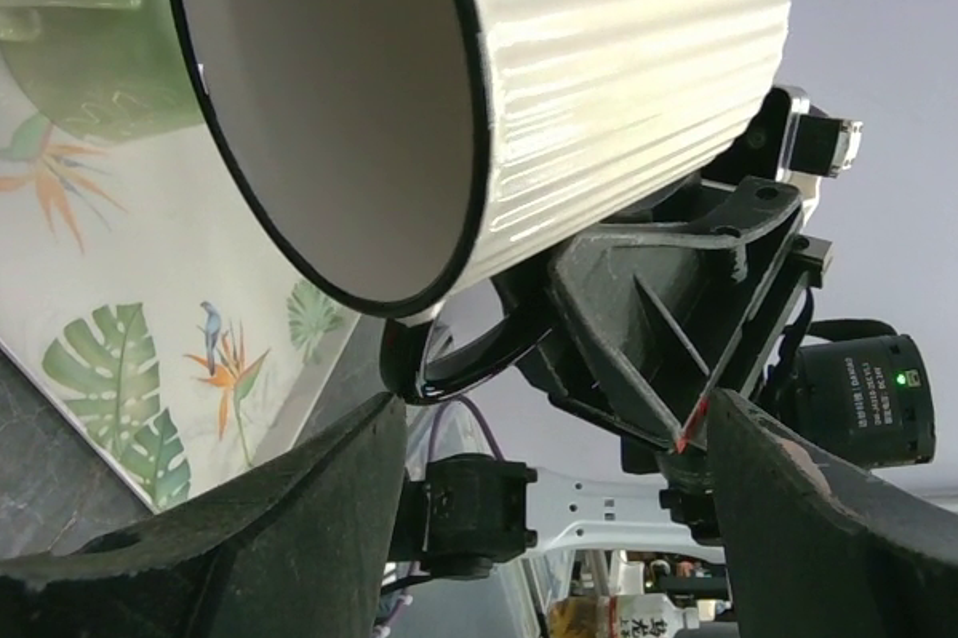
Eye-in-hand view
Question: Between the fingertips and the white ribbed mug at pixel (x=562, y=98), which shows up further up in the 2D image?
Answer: The white ribbed mug at pixel (x=562, y=98)

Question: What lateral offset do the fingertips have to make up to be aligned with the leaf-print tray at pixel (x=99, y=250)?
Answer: Left 0.234 m

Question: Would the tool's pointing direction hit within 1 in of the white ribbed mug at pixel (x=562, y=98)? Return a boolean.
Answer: False

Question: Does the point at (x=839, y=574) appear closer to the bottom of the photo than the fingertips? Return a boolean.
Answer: True

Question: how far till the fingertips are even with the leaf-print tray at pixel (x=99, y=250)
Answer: 0.170 m

